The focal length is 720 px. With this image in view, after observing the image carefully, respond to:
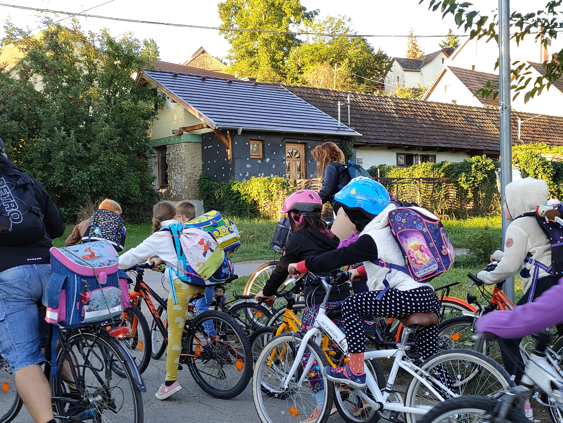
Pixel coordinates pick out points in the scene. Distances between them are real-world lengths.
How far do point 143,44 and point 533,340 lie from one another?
28200 mm

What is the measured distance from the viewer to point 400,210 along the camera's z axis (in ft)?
15.8

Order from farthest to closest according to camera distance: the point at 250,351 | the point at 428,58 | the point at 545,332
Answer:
the point at 428,58 → the point at 250,351 → the point at 545,332

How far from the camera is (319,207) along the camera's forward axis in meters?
5.82

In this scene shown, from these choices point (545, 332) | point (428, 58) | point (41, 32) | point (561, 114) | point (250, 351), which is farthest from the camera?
point (428, 58)

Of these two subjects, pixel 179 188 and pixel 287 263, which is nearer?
pixel 287 263

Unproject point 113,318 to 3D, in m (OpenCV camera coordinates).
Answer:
(-1.04, 0.66, 4.43)

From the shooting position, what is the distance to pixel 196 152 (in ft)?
96.3

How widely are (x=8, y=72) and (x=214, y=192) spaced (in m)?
10.3

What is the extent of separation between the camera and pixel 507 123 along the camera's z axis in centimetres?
565

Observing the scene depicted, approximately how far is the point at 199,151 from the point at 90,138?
467cm

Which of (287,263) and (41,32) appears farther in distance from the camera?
(41,32)

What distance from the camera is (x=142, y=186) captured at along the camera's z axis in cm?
2895

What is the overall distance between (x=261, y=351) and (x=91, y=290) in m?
1.45

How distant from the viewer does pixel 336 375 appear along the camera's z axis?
15.4 ft

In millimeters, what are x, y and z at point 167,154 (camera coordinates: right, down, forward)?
(-4791, -2367, 30663)

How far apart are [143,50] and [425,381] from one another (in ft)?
91.9

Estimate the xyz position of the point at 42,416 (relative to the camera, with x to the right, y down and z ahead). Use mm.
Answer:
(-1416, 1209, 4161)

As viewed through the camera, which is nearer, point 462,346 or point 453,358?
point 453,358

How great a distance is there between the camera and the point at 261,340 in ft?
19.3

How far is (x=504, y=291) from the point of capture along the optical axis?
570 centimetres

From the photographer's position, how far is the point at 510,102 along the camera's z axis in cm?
583

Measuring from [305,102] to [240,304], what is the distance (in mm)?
26911
